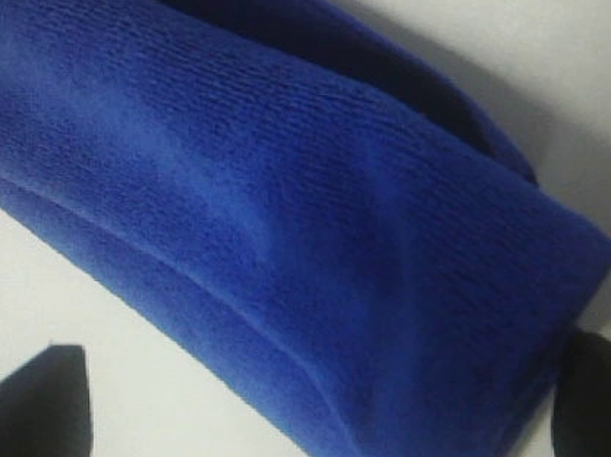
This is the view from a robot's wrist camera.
Determine, in the wrist camera frame, whether the TCP must shift up or down to point straight at the blue towel located at (265,176).
A) up
B) down
Answer: A
Is the blue towel located at (265,176) beyond where the jaws end up after a 1 in advance along their pointing direction?
A) No
B) Yes
Answer: A
